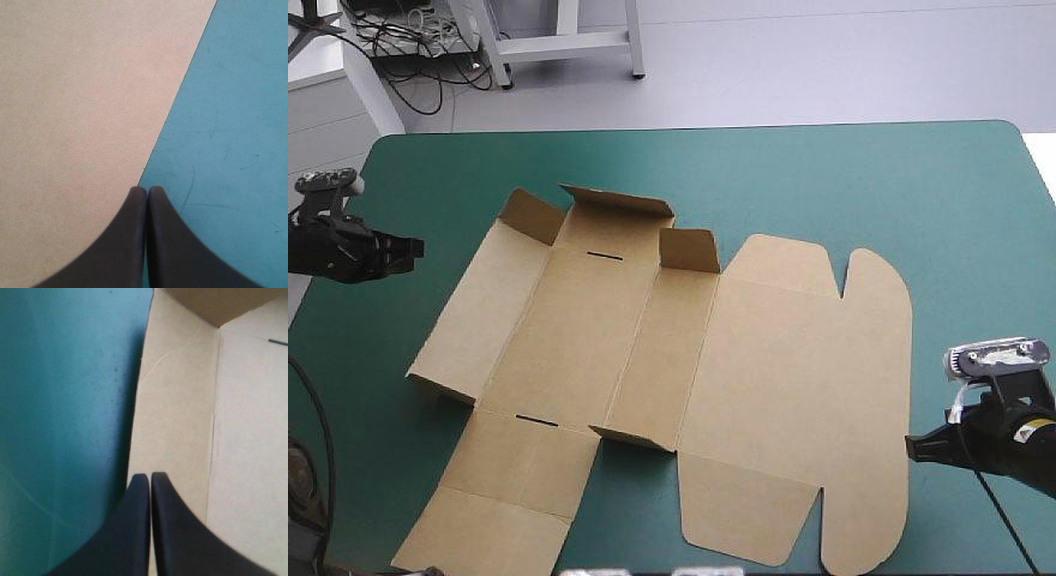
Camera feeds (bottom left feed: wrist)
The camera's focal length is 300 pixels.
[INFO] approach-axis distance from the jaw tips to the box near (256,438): 193 millimeters
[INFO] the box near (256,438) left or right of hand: right
